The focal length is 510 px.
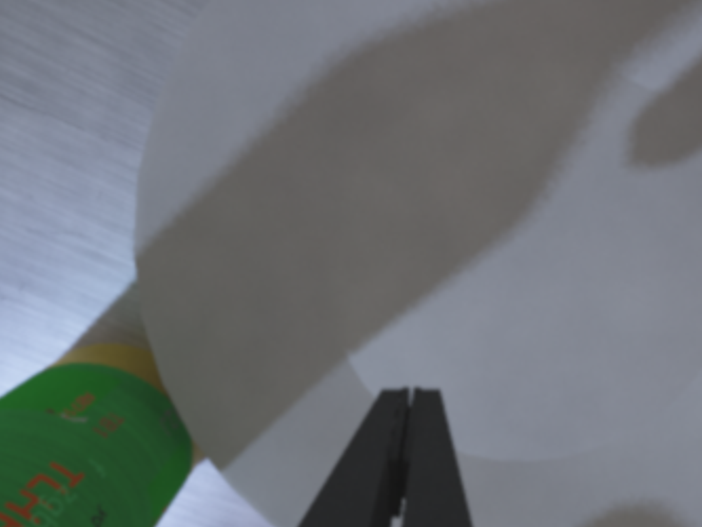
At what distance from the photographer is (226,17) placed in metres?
0.139

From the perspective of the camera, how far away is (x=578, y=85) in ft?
0.476

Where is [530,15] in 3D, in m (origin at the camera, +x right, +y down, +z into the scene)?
(0.052, -0.070, 0.139)

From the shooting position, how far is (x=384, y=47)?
14.6 centimetres

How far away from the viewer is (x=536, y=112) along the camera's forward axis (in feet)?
0.489

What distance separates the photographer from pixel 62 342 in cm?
19.9

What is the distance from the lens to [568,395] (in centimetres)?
17.2

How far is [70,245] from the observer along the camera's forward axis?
0.189m

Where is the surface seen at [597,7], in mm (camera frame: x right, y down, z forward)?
(70, -72, 135)

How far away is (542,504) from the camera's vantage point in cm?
17.9

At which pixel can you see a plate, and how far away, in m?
[553,220], 0.156 m
